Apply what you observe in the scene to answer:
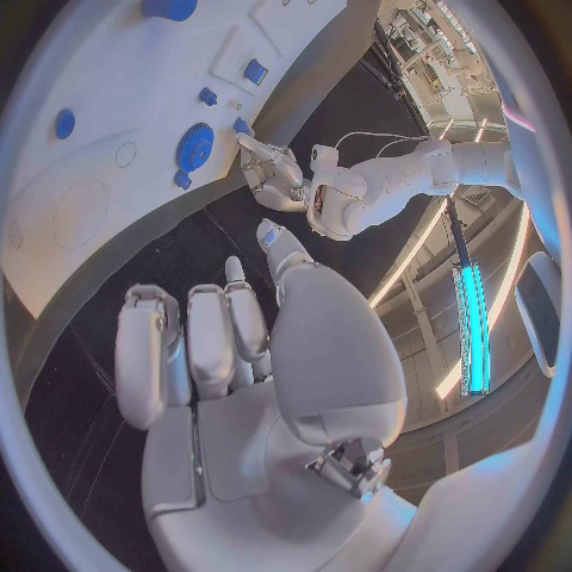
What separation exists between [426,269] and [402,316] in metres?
0.898

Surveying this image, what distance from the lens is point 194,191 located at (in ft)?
0.893

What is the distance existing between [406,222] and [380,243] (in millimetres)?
304

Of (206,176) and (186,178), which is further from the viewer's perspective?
(206,176)

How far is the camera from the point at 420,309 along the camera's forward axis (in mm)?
1916

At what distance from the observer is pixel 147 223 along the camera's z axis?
19.4 cm

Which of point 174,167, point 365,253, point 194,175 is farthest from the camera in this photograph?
point 365,253

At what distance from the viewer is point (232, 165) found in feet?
1.116

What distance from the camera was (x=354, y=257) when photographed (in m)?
1.158

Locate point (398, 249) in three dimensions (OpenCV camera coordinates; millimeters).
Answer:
(988, -241, 1134)

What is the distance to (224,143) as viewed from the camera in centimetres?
24.3

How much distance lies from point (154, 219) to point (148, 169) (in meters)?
0.094

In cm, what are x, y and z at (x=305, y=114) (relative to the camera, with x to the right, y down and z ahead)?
(9.0, -50.5, 46.5)

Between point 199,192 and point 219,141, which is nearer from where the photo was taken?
point 219,141

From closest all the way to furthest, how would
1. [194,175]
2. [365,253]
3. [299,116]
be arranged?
[194,175] < [299,116] < [365,253]

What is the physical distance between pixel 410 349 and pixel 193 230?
10.808 feet

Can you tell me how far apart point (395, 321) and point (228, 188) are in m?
3.184

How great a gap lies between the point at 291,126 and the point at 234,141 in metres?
0.315

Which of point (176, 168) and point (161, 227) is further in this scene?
point (161, 227)

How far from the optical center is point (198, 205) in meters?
0.330

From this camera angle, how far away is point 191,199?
0.925 ft

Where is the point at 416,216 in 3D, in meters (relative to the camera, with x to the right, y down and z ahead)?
(1.166, -0.478, 1.051)

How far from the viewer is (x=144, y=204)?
16.3cm
